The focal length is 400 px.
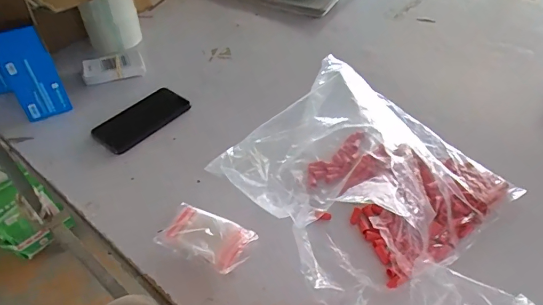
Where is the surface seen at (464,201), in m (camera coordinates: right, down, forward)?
(0.263, 0.067, 0.538)

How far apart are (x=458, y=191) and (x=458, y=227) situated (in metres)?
0.05

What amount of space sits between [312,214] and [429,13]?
0.75 meters

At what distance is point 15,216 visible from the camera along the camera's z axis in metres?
1.30

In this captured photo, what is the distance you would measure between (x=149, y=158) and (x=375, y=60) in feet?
1.94

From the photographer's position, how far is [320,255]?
1.641 ft

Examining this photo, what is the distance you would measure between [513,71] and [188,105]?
26.82 inches

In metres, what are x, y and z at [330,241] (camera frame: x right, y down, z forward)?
(0.077, 0.117, 0.517)

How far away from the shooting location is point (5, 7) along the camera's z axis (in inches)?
27.89

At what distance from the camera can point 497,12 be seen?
1.01 meters

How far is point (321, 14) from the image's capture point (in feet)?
3.31

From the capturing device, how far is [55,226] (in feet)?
4.29

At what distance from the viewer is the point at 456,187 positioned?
539 mm

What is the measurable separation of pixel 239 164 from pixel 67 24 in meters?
0.54

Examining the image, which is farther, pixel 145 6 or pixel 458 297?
pixel 145 6

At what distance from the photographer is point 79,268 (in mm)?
1298

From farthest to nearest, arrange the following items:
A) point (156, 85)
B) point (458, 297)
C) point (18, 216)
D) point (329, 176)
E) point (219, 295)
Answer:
point (18, 216) → point (156, 85) → point (329, 176) → point (219, 295) → point (458, 297)

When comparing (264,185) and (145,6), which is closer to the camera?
(264,185)

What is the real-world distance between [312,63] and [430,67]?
0.895ft

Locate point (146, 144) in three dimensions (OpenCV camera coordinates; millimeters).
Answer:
(-203, -13, 644)

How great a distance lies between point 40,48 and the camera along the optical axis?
624mm

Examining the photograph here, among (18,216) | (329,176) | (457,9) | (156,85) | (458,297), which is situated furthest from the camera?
(18,216)

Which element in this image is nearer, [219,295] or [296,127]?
[219,295]
